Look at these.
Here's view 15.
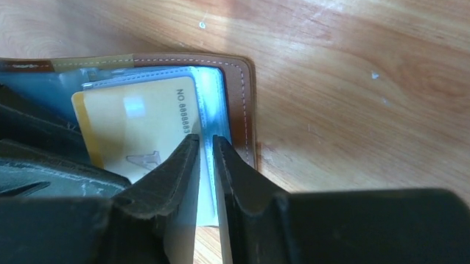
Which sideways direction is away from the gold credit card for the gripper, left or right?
right
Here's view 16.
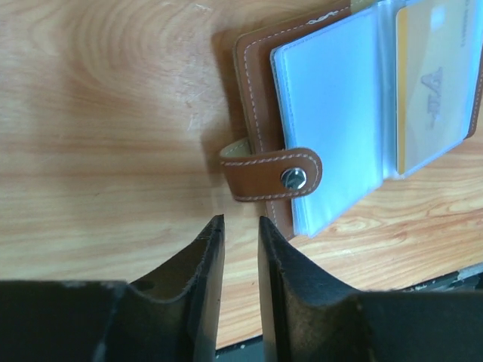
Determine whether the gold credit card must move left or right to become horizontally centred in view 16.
left
